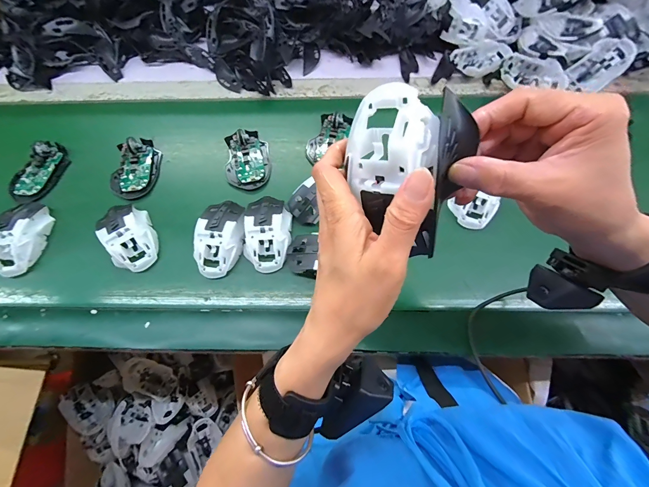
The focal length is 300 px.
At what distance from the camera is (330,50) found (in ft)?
2.044

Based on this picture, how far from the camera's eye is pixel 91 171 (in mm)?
520

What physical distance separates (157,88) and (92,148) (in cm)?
17.1

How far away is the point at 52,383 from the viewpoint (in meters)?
0.665

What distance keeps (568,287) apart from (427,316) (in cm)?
18.8

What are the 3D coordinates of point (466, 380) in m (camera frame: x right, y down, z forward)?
(0.185, 0.179, 0.398)

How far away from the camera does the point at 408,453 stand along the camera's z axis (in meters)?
0.233

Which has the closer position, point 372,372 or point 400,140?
point 400,140

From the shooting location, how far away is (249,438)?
0.218 meters

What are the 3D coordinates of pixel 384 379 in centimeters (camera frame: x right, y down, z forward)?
(4.6, 10.6, 23.7)

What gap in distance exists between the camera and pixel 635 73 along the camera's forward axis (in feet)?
1.807

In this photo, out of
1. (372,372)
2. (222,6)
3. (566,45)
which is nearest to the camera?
(372,372)

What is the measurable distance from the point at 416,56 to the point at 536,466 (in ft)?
2.188

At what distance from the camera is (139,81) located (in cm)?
61.8

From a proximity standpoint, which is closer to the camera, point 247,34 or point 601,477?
point 601,477

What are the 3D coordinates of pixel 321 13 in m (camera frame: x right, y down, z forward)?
(-0.006, -0.486, 0.642)

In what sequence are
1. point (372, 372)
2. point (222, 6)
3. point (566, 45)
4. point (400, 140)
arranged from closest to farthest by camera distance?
point (400, 140) < point (372, 372) < point (566, 45) < point (222, 6)

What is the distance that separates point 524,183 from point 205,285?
15.41 inches

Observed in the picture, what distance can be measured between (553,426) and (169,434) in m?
0.731

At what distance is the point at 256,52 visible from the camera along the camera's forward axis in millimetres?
590

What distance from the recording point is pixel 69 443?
2.162ft

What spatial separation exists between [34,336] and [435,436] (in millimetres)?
482

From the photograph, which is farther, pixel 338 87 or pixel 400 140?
pixel 338 87
